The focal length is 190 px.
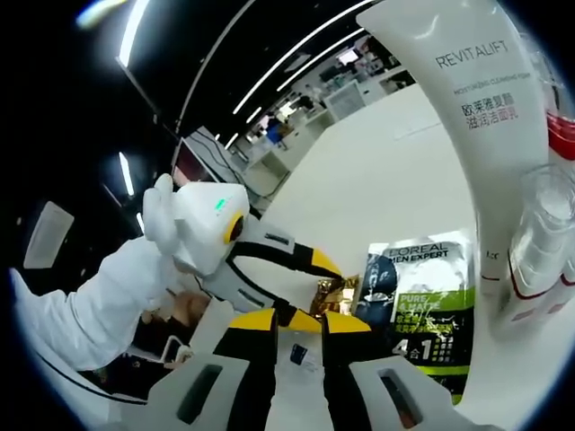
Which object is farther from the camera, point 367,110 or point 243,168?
point 243,168

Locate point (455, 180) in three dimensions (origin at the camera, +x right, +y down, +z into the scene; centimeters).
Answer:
(20.3, -5.6, 18.1)

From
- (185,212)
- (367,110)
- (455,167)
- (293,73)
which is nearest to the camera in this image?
(185,212)

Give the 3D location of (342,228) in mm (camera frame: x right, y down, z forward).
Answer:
(67, 8, 288)

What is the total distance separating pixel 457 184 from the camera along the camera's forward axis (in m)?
0.174

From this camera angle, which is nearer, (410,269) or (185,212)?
(185,212)

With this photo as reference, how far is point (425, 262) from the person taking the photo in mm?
149

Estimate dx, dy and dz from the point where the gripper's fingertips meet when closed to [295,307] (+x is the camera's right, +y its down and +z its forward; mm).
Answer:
(-15, 25, 40)

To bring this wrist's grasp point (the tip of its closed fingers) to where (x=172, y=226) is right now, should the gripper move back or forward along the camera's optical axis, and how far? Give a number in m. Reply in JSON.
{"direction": "back", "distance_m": 0.027}

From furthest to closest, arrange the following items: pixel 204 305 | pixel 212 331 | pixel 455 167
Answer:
pixel 204 305 > pixel 212 331 > pixel 455 167

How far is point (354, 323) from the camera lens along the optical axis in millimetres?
87

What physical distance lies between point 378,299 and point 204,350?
0.364 metres

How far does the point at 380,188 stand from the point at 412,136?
0.166m

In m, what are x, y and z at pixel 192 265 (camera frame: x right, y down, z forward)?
(-0.080, 0.032, 0.124)

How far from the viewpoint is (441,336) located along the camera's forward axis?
9.4 cm

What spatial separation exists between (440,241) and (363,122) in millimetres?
628

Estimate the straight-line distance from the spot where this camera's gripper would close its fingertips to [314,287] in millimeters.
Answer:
117

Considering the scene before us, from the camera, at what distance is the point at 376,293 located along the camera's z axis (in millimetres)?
168

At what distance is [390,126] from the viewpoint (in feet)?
1.424

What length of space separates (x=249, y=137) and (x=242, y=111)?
30.06 inches

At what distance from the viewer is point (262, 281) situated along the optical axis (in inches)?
13.33

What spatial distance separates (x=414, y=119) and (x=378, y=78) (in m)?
2.202

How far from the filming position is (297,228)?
39.1cm

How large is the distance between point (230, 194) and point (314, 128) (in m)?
2.655

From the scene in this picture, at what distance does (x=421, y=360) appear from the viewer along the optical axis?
9.2cm

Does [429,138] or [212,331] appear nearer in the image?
[429,138]

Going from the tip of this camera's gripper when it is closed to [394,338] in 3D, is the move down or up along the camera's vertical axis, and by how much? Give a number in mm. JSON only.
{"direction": "down", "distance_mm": 41}
